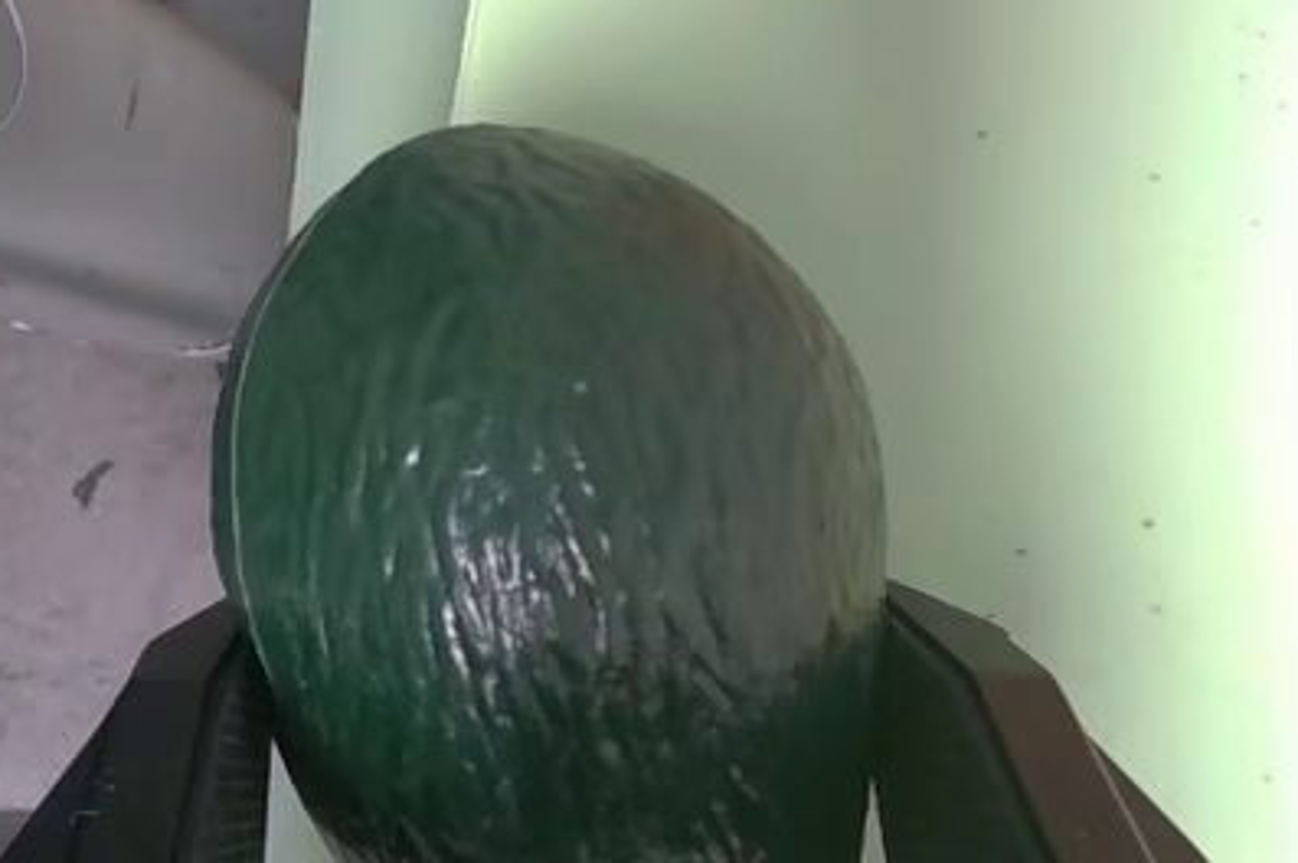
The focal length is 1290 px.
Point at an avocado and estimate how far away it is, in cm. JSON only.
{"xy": [550, 514], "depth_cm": 9.1}
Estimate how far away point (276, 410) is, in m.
0.097
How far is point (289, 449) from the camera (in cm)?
9.6
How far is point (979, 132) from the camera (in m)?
0.136
